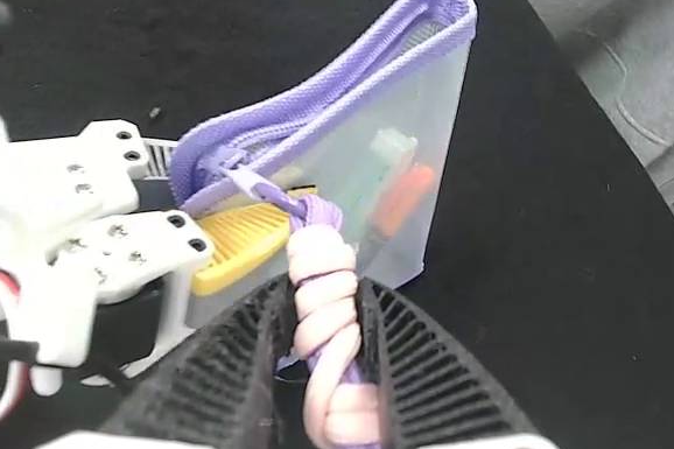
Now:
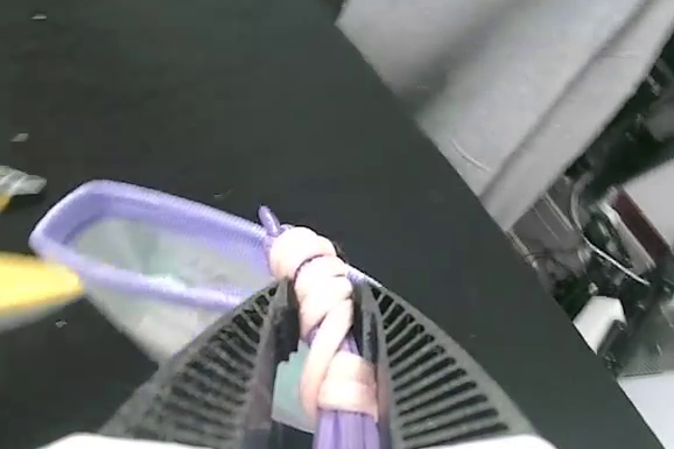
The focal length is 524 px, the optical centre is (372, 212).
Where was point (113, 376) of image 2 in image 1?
hidden
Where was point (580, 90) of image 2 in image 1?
out of view
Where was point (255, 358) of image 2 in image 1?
on the gripper
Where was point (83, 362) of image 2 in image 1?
hidden
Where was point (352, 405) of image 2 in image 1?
moved
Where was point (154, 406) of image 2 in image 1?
on the gripper
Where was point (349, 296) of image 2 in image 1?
on the gripper
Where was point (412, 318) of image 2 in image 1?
on the gripper
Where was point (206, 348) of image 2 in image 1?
on the gripper
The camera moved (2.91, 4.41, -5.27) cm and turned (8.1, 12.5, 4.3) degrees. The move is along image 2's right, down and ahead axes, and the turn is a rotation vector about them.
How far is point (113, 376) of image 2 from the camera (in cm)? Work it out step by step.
Match in image 1: hidden, so can't triangulate
Depth ≈ 33.0 cm
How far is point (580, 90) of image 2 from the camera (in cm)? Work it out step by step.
Match in image 1: out of view, so can't triangulate
Depth ≈ 61.5 cm
